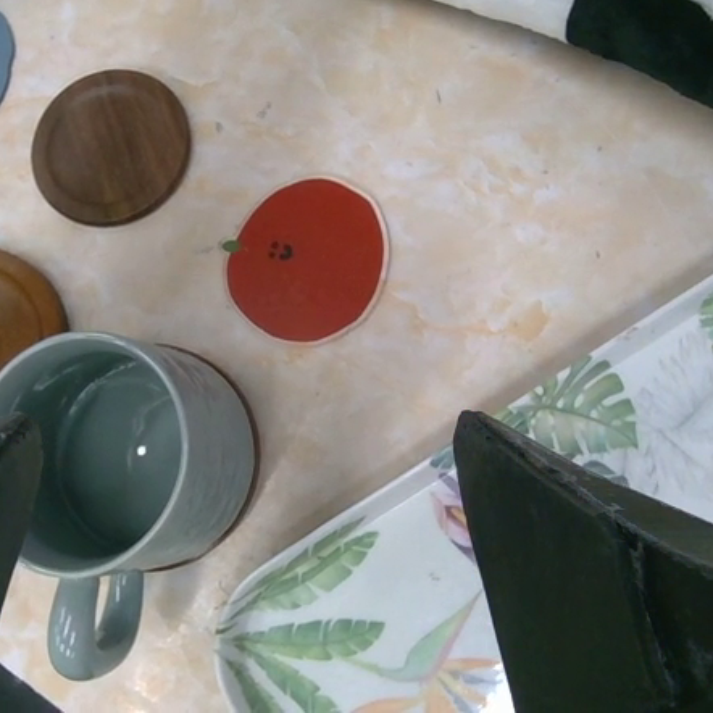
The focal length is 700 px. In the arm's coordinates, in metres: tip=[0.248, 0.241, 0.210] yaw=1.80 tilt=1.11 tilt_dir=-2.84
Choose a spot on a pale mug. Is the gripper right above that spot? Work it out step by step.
Pale mug: at (137, 413)
Spot straight below the gripper: (314, 468)
Error right in the image: about -0.087 m
Error up in the image: about 0.027 m
Image right, in the arm's axes = (cos(yaw), sin(yaw)) = (cos(1.80), sin(1.80)) = (-0.227, 0.974)
Image up, in the arm's axes = (-sin(yaw), cos(yaw)) = (-0.974, -0.227)
Move = error right * image right + error up * image up = -0.087 * (-0.227, 0.974) + 0.027 * (-0.974, -0.227) = (-0.007, -0.091) m
Target = tip + move = (0.248, 0.241) + (-0.007, -0.091) = (0.241, 0.150) m
Length of the move = sqrt((-0.007)^2 + (-0.091)^2) = 0.091 m
Lined up (within 0.02 m)? 0.091 >= 0.02, so no
